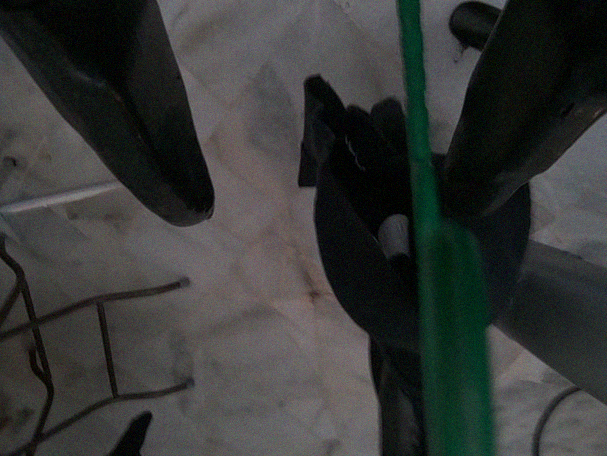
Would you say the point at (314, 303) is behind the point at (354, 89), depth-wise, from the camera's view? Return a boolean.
true
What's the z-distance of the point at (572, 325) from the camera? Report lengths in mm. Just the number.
253
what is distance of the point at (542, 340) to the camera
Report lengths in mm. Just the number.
274
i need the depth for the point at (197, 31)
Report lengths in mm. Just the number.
779
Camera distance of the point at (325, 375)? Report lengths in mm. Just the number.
1097
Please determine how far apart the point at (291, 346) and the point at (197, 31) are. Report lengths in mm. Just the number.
814
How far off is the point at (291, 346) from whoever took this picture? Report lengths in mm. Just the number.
1074
